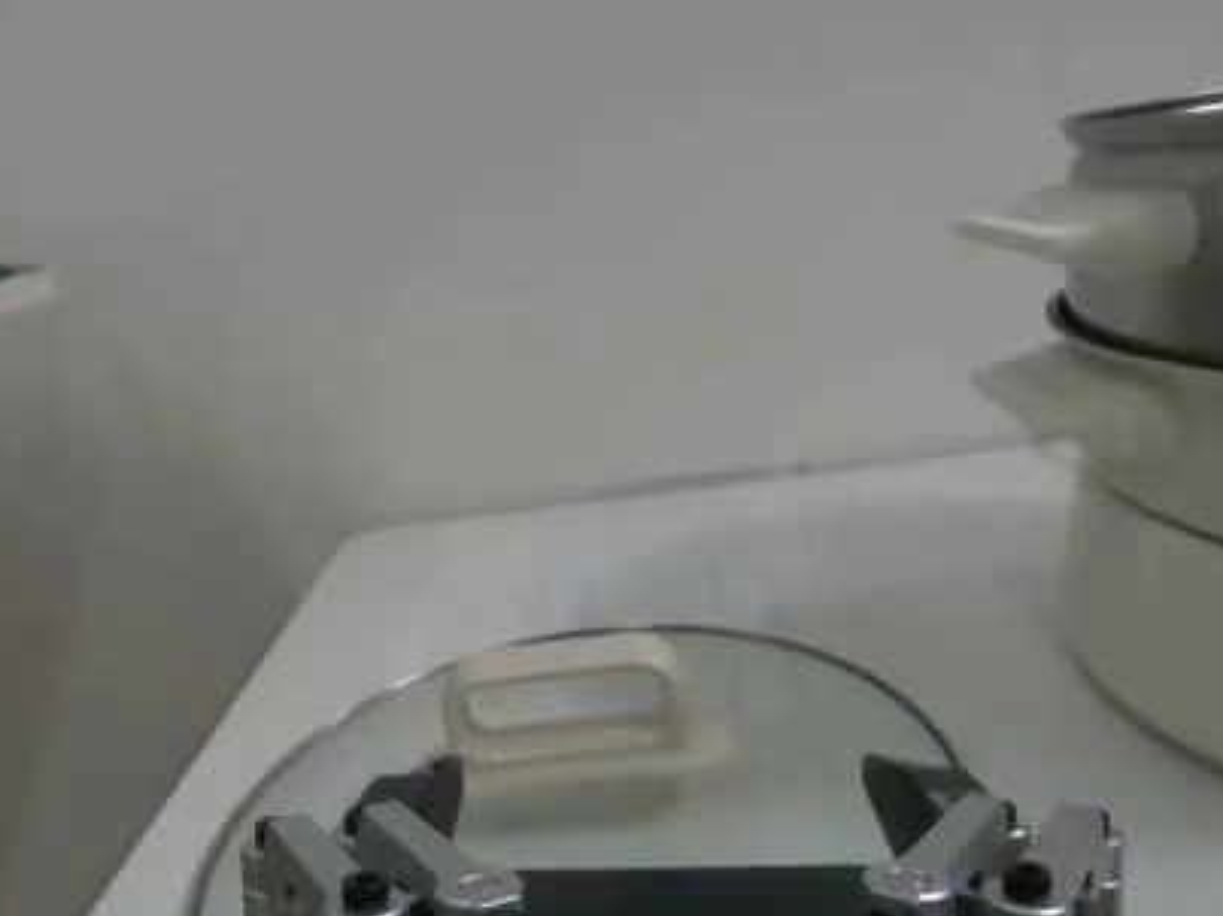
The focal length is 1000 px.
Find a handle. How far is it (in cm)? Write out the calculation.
Pixel: (1100, 229)
Opposite edges: (957, 222), (1196, 237)
Size in the image = sqrt((1196 - 957)^2 + (237 - 222)^2) = 239 px
Actual size ≈ 7.8 cm
Depth = focal length * actual size / size in the image = 1000 * 7.8 / 239 = 32.6 cm
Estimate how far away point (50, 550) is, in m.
0.754
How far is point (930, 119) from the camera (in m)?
0.620
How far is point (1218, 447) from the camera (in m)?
0.299
